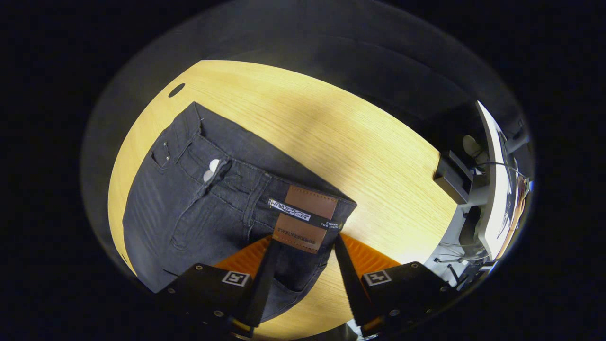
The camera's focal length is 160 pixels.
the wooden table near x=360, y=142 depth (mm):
174
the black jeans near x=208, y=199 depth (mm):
148
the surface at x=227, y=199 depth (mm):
148
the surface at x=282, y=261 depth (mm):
128
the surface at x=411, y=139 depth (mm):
175
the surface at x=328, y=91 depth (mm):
199
